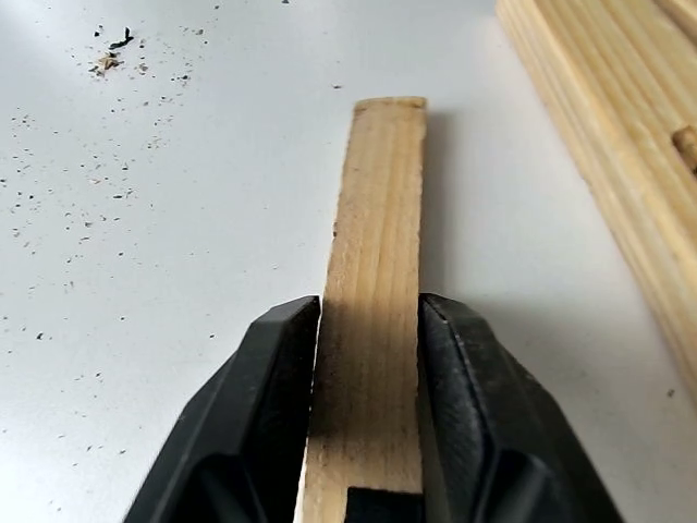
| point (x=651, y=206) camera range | 3.6 inches |
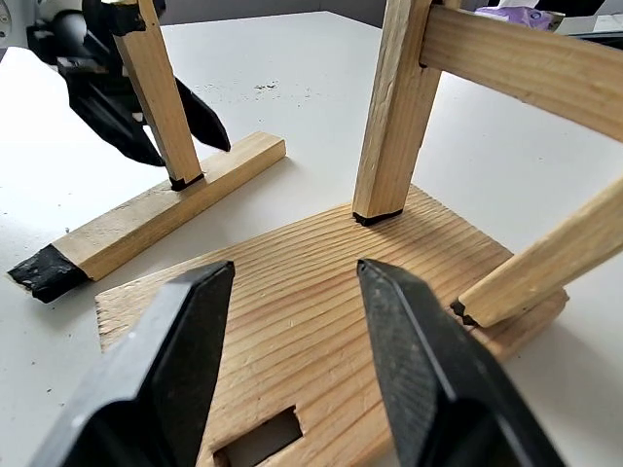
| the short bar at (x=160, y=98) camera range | 7.8 inches |
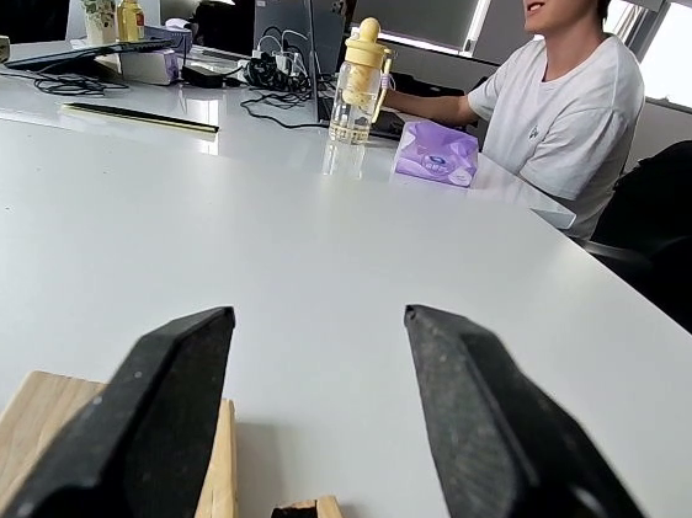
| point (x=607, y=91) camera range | 33.9 inches |
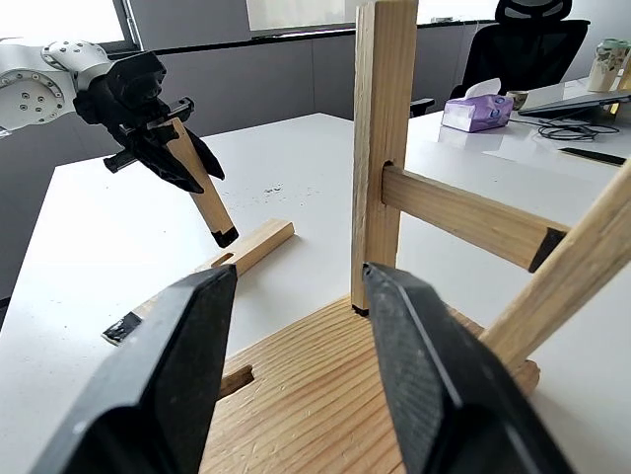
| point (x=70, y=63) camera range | 11.5 inches |
